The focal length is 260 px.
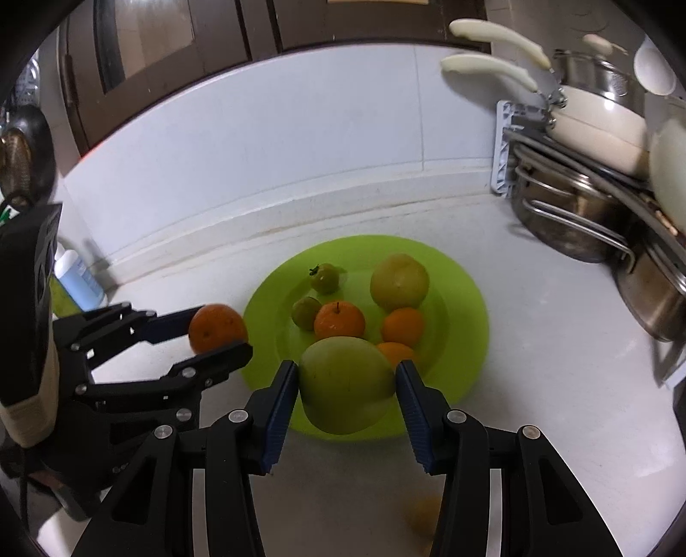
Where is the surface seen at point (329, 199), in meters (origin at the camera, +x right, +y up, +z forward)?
(-0.024, 0.135, 0.355)

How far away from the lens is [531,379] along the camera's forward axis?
0.554 feet

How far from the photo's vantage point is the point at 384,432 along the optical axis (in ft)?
0.497

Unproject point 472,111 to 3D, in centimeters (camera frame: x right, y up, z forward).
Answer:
(18.7, 27.4, 29.2)

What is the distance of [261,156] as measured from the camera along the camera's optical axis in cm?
30.7

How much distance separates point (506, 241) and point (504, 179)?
0.137m

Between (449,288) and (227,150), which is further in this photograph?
(227,150)

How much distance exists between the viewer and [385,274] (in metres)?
0.213

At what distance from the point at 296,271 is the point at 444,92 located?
320 mm

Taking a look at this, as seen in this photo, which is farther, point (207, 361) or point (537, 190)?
point (537, 190)

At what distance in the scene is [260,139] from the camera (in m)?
0.290

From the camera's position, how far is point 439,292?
23.4cm

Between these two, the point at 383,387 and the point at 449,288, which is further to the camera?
the point at 449,288

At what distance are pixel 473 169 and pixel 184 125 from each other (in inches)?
16.96

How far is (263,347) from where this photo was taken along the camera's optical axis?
21.6 centimetres

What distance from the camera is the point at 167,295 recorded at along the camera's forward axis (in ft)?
1.029

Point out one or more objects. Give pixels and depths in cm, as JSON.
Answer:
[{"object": "green apple", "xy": [346, 384], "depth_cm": 9.6}]

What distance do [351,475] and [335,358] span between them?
0.107 meters
